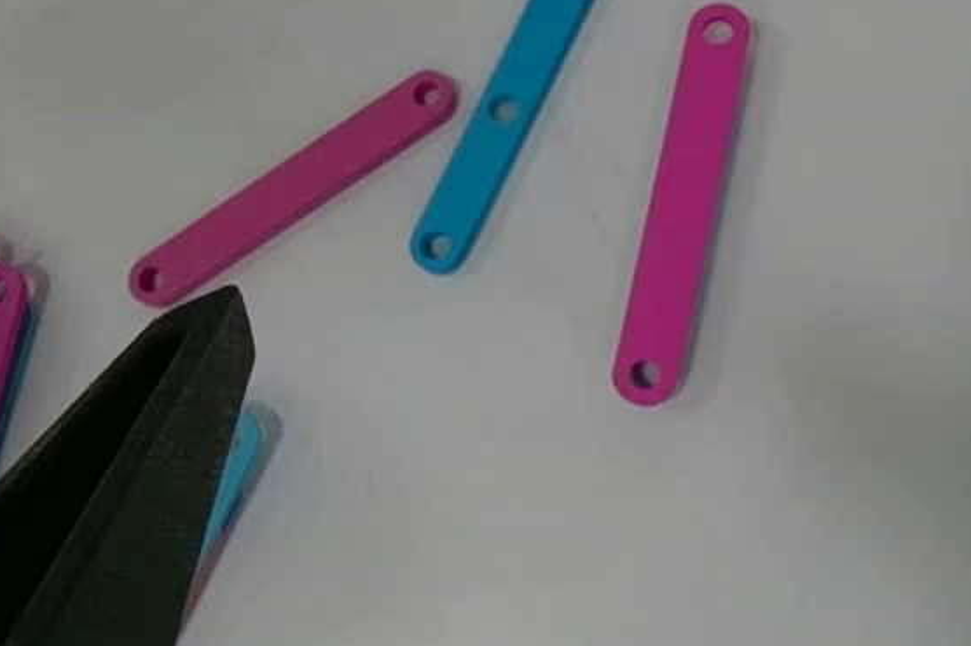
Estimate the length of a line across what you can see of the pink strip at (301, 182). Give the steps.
Physical span: about 13.1 cm
Opposite edges: (135, 295), (451, 82)
Span in the image = sqrt((451 - 135)^2 + (295 - 82)^2) = 381 px
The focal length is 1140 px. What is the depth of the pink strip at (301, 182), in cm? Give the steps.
Distance from the camera = focal length * physical span / span in the image = 1140 * 13.1 / 381 = 39.2 cm
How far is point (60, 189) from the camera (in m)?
0.406
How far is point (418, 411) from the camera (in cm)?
36.8
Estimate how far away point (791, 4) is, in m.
0.377
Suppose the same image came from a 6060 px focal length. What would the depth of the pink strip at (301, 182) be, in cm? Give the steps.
Distance from the camera = focal length * physical span / span in the image = 6060 * 13.1 / 381 = 208.4 cm
